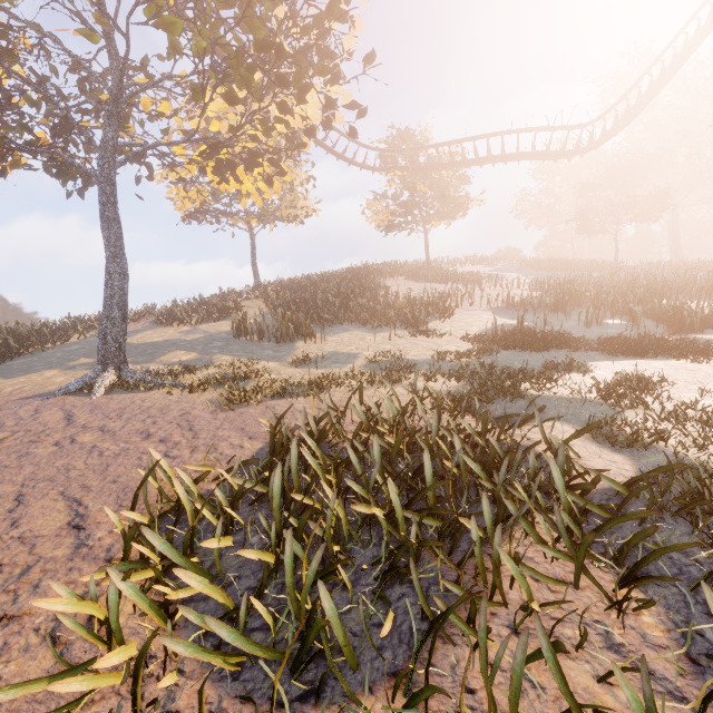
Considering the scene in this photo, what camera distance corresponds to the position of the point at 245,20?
10.0 metres

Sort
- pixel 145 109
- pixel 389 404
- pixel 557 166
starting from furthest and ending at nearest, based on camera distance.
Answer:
pixel 557 166, pixel 145 109, pixel 389 404

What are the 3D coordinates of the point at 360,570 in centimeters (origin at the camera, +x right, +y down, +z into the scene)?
(4, 207, 344)

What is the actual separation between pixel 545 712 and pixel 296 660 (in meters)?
1.64

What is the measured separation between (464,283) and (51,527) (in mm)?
28407

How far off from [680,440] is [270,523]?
20.6 ft

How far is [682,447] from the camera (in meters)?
5.18

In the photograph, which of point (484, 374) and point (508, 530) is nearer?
point (508, 530)

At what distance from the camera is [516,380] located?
28.7 feet

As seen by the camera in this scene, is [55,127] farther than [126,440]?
Yes

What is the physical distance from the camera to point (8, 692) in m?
2.13

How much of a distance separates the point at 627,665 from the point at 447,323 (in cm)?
1553

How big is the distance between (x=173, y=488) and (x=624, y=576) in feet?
16.2

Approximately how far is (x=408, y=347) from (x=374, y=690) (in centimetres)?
1184

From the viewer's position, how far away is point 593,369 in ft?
32.3

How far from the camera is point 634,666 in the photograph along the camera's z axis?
2.50 meters

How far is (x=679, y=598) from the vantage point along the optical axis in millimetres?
3027

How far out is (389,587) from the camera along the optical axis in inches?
128

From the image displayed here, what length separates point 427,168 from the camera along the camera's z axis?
26828mm

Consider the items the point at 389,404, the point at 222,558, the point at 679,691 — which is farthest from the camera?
the point at 389,404

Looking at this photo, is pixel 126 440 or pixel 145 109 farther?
pixel 145 109

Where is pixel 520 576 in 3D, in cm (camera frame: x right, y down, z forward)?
(125, 168, 272)

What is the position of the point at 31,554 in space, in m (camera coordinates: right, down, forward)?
(-3.47, 2.11, 3.81)
